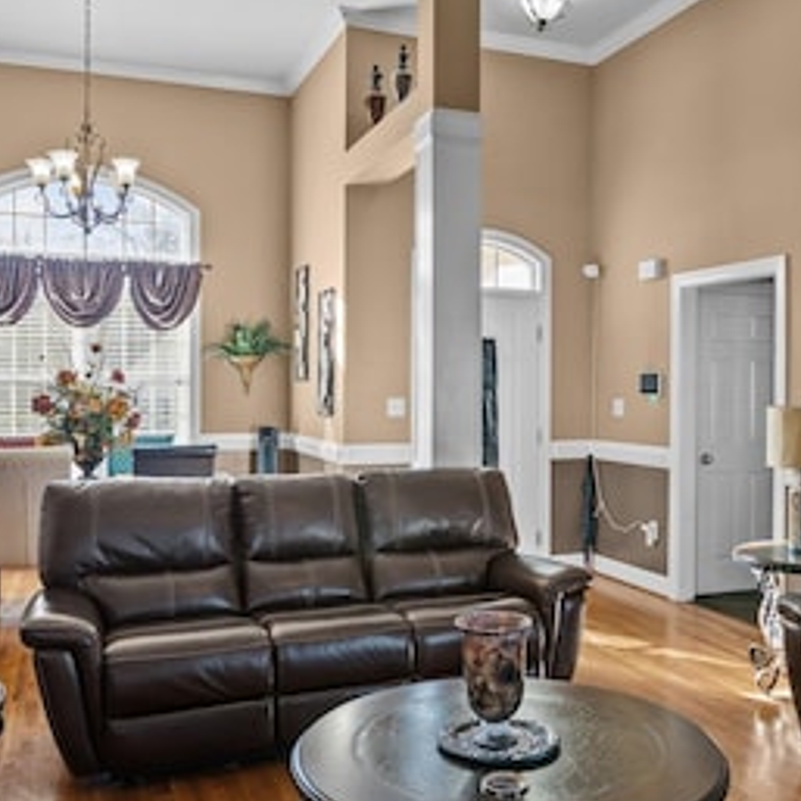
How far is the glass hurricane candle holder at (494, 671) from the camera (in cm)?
237.1
